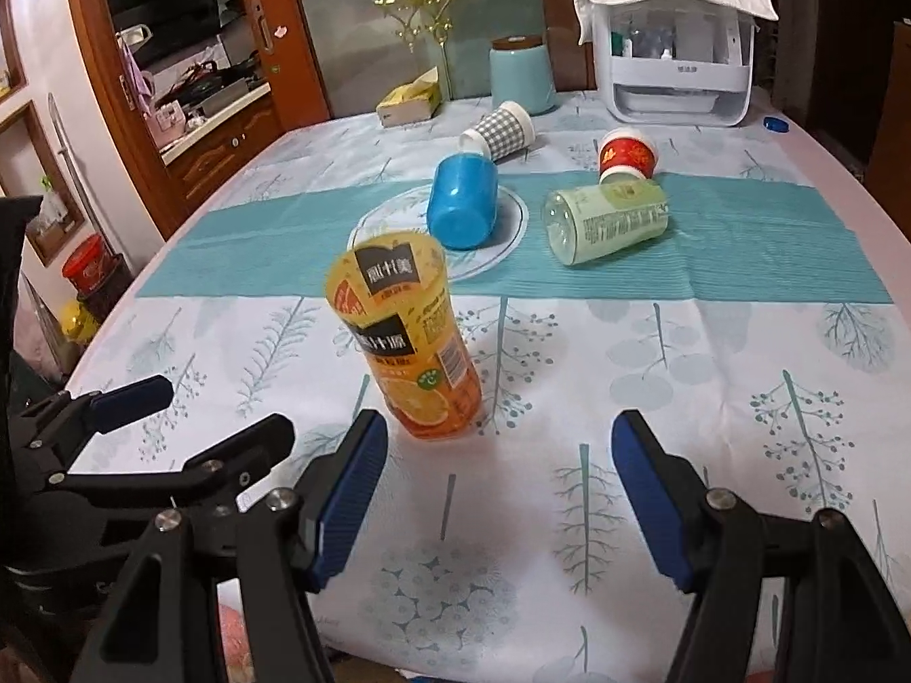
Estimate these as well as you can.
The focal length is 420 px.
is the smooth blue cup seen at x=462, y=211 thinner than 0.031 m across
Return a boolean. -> False
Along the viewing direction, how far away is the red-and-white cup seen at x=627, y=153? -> 0.403 m
